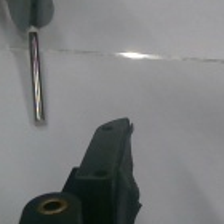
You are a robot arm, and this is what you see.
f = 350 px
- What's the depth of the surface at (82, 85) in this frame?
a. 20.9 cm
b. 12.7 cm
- a.
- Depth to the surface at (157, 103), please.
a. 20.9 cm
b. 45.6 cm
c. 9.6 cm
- a.
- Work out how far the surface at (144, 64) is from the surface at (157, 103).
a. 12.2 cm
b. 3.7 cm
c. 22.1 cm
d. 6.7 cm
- b.
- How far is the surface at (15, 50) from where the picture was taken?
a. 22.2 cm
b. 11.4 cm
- a.
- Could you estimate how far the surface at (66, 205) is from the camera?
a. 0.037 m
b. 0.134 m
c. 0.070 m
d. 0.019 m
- c.
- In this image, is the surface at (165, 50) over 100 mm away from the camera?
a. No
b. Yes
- b.
